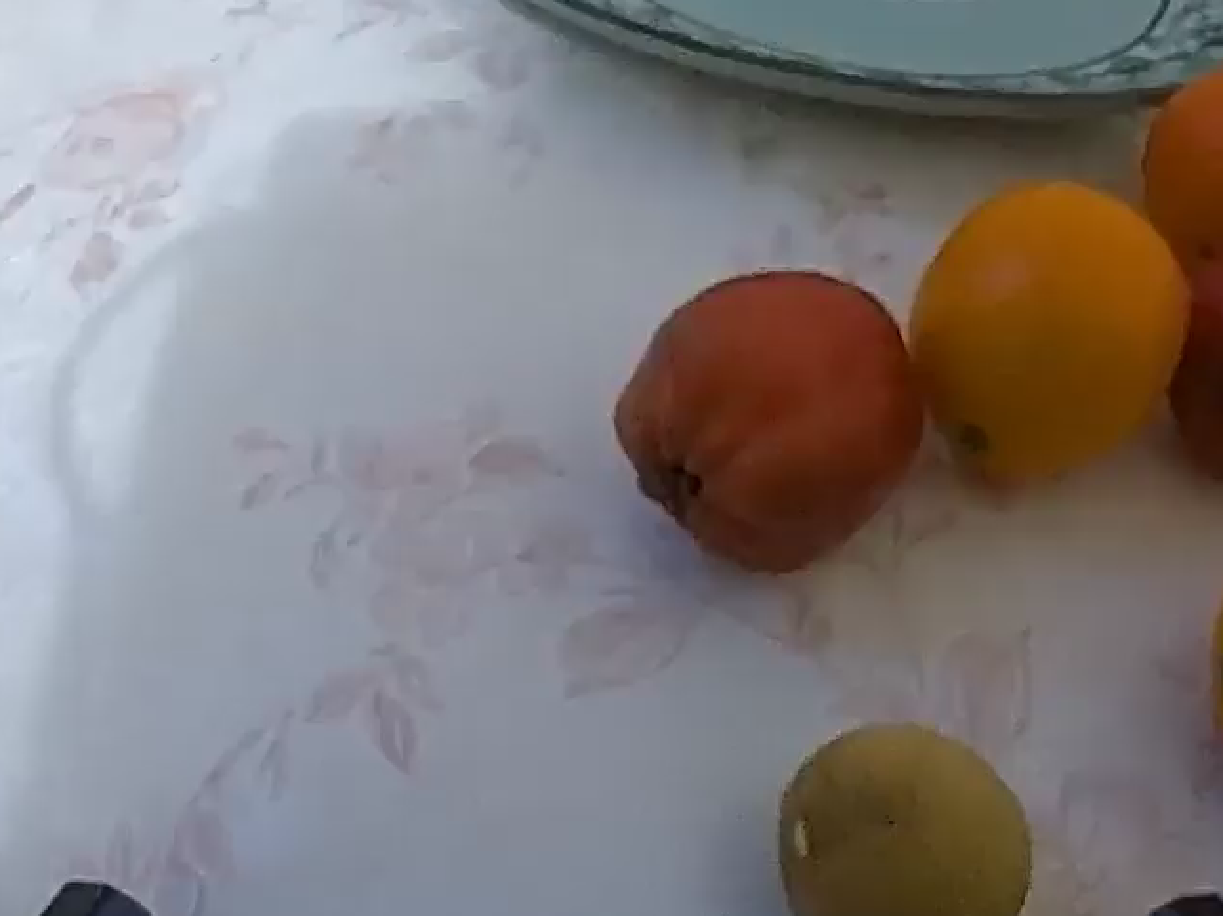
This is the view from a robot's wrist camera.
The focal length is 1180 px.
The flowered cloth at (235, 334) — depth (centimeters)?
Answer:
15.3 cm
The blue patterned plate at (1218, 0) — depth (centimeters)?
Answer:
18.9 cm
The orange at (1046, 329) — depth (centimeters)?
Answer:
12.4 cm
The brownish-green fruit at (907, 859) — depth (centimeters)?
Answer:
9.9 cm
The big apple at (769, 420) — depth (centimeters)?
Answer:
11.6 cm
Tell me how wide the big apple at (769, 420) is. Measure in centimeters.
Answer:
3.3 cm
